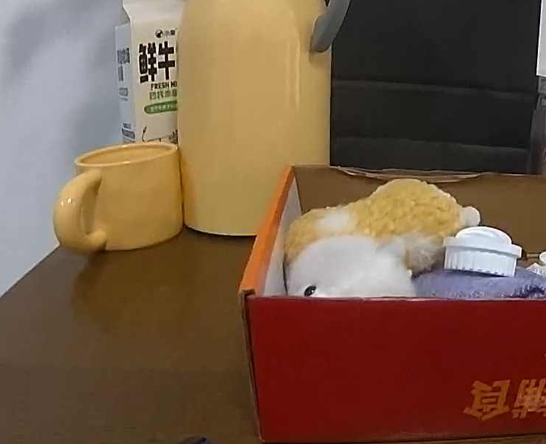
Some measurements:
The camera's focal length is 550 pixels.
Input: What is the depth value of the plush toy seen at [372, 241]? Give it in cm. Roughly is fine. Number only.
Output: 26
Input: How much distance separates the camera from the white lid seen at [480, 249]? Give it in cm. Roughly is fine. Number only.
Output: 26
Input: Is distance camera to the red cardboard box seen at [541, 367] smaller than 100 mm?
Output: no
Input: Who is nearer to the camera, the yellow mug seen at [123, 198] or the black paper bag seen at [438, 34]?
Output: yellow mug
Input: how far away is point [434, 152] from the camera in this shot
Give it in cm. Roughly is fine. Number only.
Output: 58
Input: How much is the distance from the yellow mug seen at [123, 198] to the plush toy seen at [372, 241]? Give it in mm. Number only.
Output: 262
